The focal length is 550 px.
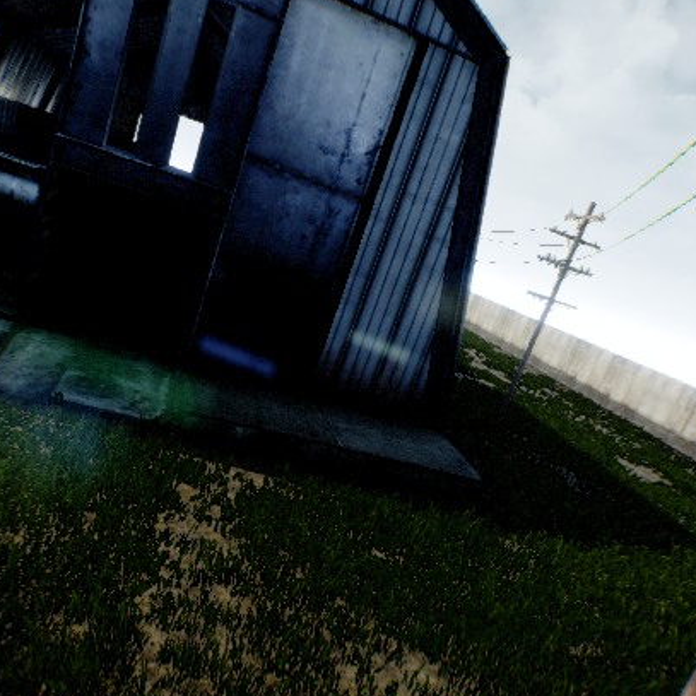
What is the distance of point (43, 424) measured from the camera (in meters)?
11.2

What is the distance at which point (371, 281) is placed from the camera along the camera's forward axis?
16513 millimetres

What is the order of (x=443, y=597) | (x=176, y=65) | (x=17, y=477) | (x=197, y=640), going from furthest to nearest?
(x=176, y=65) > (x=443, y=597) > (x=17, y=477) > (x=197, y=640)

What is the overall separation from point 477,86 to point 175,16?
8.20m

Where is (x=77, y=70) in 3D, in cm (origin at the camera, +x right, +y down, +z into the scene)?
(-669, -683, 1318)

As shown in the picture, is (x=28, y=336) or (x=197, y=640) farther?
(x=28, y=336)

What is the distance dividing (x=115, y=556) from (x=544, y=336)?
4329cm

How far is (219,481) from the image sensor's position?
1126 cm

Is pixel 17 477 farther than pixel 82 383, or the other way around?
pixel 82 383

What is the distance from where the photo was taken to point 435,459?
611 inches

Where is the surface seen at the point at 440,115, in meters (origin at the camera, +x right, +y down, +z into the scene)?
(2.55, -6.53, 15.60)

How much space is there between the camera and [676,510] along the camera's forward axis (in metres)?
20.8

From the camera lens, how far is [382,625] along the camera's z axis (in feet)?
29.1

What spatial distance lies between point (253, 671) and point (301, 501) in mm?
4711

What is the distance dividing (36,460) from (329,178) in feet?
33.7

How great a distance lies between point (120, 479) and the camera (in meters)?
10.0

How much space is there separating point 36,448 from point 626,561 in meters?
14.0

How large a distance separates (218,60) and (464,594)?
176ft

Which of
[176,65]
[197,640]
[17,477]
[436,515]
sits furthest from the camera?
[176,65]

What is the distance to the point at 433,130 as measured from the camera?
15677 millimetres

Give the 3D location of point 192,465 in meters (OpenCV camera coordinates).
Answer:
(-3.24, 2.44, 11.14)

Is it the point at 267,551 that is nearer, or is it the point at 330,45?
the point at 267,551

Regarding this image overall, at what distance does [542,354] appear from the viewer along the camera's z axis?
45.9 m
